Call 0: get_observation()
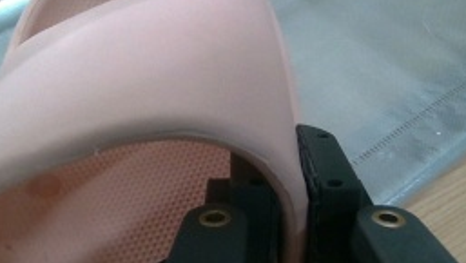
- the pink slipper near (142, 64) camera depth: 9.6 centimeters.
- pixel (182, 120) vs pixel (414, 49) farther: Pixel (414, 49).
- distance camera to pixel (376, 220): 7.5 centimeters.
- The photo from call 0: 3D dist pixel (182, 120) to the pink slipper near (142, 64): 2.3 centimeters.
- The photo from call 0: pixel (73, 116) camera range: 8.5 centimeters.
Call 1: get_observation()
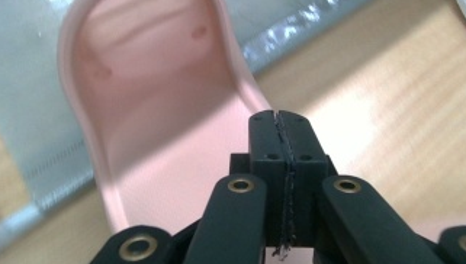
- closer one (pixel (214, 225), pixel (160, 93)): Pixel (214, 225).
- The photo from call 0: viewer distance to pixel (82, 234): 14.1 centimeters.
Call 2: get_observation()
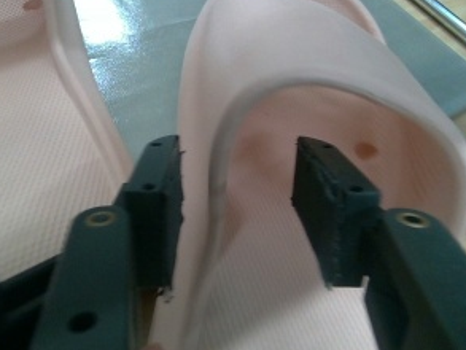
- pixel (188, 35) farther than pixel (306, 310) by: 6.9 centimeters.
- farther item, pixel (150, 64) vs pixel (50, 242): Pixel (150, 64).
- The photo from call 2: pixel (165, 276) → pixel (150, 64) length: 15.0 centimeters.
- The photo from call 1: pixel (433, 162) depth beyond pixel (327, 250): 10.3 centimeters.
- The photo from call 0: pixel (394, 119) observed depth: 19.6 centimeters.
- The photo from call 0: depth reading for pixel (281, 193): 8.5 centimeters.
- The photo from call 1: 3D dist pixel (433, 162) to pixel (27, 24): 31.2 centimeters.
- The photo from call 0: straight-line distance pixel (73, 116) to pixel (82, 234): 7.2 centimeters.
